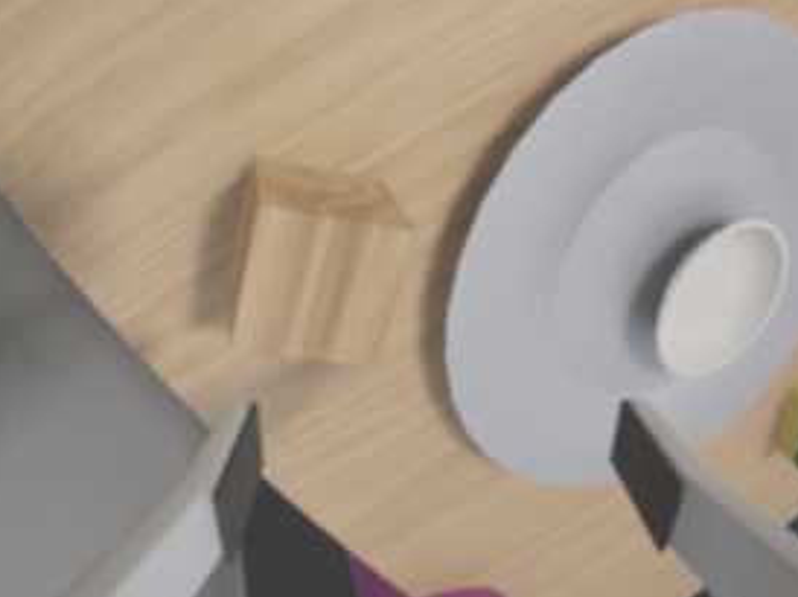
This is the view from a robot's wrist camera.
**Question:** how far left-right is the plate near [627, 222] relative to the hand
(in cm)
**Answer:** right by 8.1 centimetres

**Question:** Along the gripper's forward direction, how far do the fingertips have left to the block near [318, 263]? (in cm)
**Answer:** 4.6 centimetres

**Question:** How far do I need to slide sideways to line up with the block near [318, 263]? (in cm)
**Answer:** left by 2.8 centimetres

